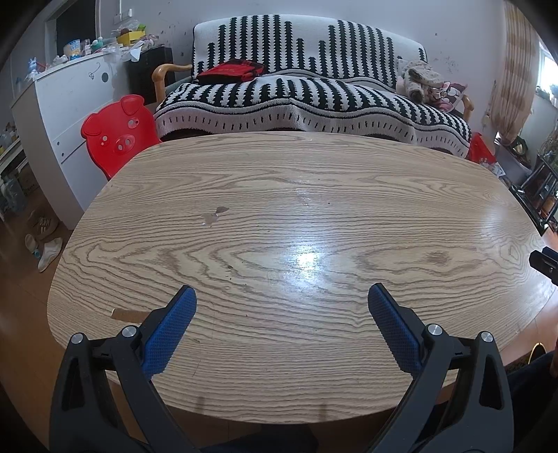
Depth of the point at [237, 135] from the viewer?
Answer:
478 millimeters
which one closer to camera, the point at [171, 217] or the point at [321, 72]?
Answer:
The point at [171, 217]
What is the depth value of the point at [205, 142]?
Answer:
455 millimeters
What distance is the point at [160, 68] from the camera at?
Answer:
668 millimeters
How far does the camera sit from the point at [123, 245]?
Answer:
249 millimeters
